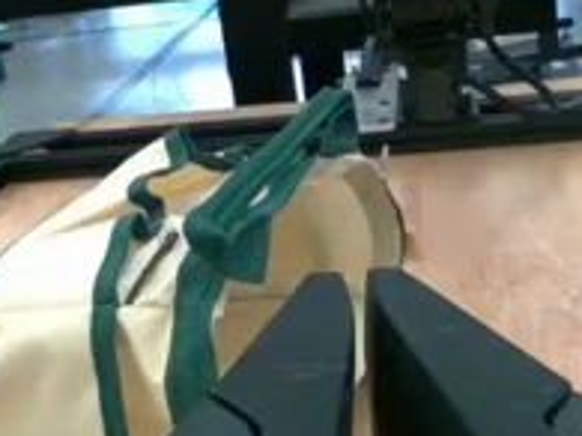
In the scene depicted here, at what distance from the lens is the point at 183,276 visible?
12.86 inches

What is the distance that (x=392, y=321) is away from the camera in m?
0.093

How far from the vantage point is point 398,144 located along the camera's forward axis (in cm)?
76.3

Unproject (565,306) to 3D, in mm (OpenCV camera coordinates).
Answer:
(141, 45, 511)

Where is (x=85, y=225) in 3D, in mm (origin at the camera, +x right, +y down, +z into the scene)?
(-82, 3, 384)

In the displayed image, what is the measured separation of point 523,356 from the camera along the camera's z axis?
0.083 m

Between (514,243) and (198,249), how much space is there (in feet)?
1.038

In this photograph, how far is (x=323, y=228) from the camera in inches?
16.17

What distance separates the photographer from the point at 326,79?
111.9 cm

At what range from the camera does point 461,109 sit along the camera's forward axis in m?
0.773

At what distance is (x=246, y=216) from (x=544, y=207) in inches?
13.47

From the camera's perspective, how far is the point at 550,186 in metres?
0.667

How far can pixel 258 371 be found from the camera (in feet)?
0.262

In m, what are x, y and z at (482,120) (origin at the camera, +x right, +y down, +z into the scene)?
(0.149, -0.077, 0.759)

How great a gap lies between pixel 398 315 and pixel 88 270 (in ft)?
0.908
